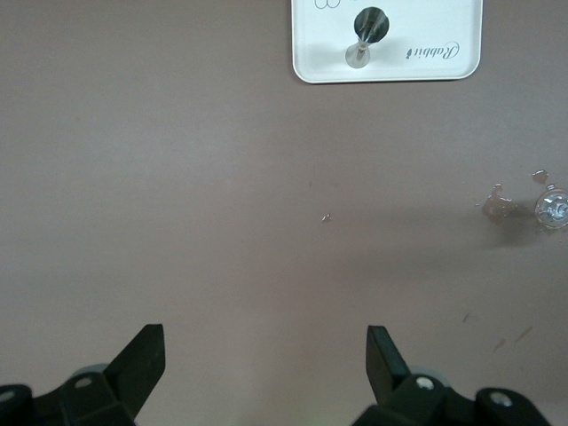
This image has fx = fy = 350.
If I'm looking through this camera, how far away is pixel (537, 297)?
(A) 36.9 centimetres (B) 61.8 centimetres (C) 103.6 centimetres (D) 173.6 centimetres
(B) 61.8 centimetres

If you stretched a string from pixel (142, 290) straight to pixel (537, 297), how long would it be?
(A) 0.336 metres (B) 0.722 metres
(B) 0.722 metres

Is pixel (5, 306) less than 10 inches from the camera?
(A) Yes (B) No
(B) No

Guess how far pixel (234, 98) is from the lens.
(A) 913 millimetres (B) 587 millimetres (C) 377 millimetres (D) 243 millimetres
(B) 587 millimetres

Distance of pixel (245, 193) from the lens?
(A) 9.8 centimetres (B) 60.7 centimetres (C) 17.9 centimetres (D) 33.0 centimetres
(B) 60.7 centimetres

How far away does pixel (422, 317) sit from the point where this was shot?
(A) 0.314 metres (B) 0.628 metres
(B) 0.628 metres

